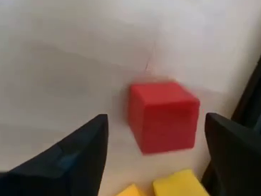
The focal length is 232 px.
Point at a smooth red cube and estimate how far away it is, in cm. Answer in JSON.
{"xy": [162, 115], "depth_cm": 11.3}
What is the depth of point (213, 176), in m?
0.167
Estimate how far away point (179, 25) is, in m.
0.131
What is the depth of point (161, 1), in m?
0.123
